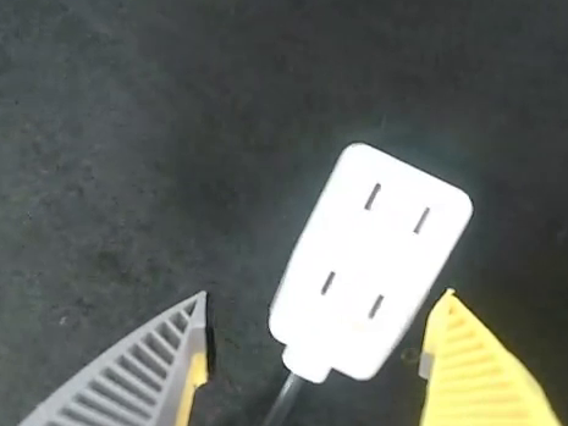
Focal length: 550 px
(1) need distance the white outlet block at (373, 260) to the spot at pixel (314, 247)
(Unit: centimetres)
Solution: Straight line: 1.4 centimetres.
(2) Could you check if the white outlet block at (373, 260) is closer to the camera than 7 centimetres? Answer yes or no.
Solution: No
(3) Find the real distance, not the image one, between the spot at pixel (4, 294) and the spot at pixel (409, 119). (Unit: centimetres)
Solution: It comes to 11.4 centimetres.
